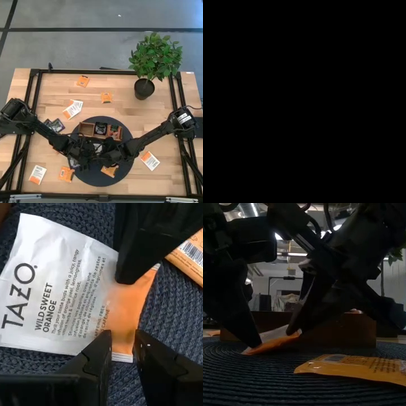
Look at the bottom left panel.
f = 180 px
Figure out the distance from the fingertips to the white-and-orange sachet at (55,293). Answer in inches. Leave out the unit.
1.8
